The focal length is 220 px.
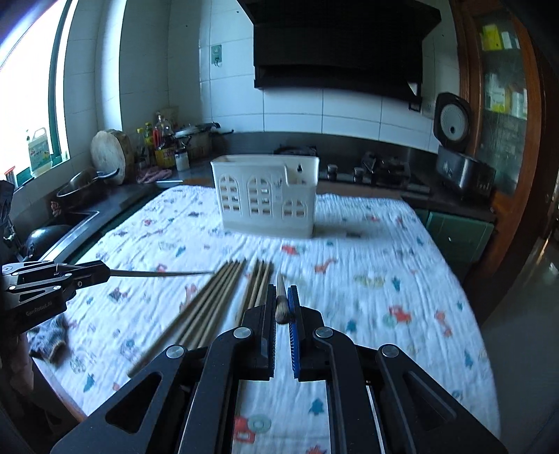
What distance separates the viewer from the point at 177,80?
3.262 feet

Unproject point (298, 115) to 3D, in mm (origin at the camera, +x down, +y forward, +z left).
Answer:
(-674, 1046, -109)

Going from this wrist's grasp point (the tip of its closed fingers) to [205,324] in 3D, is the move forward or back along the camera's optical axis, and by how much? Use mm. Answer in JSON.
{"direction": "forward", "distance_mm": 114}

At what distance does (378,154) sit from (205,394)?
1262 mm

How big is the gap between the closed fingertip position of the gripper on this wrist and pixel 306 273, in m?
0.201

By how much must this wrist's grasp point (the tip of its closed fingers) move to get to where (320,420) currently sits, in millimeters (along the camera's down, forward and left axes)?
(138, 18, -39)

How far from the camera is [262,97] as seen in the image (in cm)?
101.9

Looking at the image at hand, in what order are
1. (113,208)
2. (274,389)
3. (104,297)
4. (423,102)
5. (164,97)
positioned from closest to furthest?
(274,389), (104,297), (113,208), (423,102), (164,97)

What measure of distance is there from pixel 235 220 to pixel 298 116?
0.915 metres

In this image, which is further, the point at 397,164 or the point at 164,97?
the point at 164,97

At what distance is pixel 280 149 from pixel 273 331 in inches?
38.38

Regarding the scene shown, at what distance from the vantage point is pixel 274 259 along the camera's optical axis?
35.6 centimetres

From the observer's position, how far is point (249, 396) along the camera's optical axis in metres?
0.173

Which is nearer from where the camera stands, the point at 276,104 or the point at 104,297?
the point at 104,297

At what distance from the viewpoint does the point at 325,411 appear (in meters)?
0.155

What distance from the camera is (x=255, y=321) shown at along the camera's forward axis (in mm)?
90

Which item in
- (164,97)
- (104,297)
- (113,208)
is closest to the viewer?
(104,297)

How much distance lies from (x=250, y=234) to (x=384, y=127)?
1.041 m

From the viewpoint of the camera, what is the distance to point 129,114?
31.74 inches

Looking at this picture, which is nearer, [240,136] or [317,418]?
[317,418]

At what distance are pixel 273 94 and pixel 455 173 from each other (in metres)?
1.006

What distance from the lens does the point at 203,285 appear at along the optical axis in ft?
1.005

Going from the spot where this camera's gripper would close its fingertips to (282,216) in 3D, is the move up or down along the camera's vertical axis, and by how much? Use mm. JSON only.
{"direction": "up", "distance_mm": 76}

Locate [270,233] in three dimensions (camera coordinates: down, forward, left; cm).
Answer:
(-0.9, 41.2, 1.6)

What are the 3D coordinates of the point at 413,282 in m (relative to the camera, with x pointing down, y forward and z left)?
(0.072, 0.296, -0.219)

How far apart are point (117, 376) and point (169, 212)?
43.9cm

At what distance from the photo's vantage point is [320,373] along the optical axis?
0.065 metres
